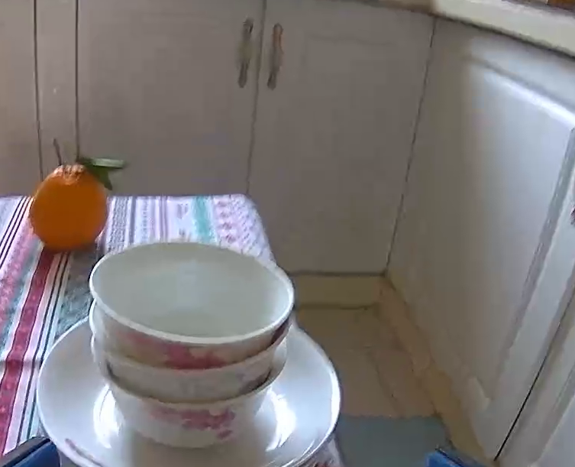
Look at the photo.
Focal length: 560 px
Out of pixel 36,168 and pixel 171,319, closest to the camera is pixel 171,319.
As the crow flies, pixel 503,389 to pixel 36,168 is 104.8 cm.
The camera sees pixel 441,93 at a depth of 117.5 cm.
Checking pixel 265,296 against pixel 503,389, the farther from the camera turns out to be pixel 503,389.
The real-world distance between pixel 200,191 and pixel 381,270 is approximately 51.6 cm.
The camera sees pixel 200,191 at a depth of 127.8 cm.
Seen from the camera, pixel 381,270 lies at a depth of 146.9 cm.
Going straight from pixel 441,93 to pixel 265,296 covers 98.7 cm.
